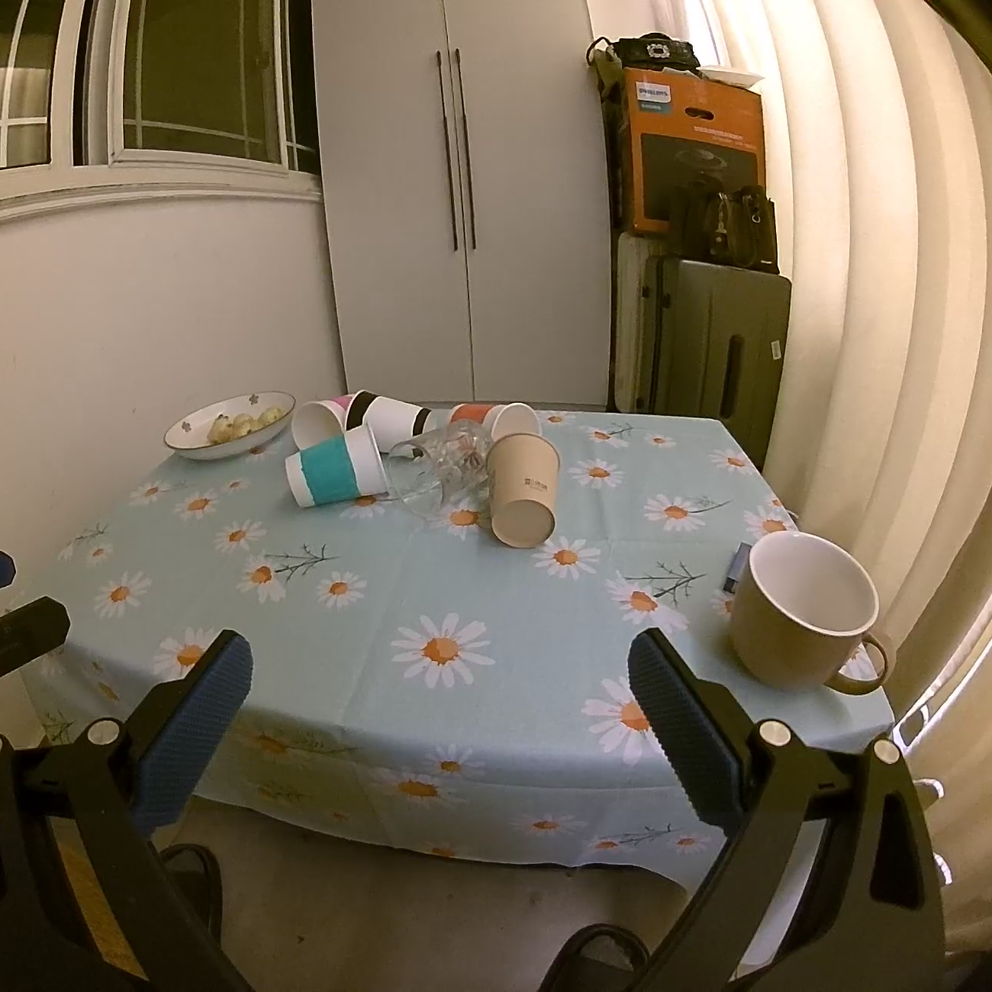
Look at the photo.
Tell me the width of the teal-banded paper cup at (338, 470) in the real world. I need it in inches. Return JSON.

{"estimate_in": 2.4}

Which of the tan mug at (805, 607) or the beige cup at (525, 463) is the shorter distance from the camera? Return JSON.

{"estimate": "tan mug"}

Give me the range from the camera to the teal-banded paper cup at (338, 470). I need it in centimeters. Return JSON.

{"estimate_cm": 43.4}

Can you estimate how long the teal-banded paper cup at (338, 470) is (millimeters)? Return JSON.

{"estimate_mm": 92}

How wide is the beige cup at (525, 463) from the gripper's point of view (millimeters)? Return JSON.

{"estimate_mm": 53}

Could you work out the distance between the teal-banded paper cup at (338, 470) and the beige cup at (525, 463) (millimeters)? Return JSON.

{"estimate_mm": 173}

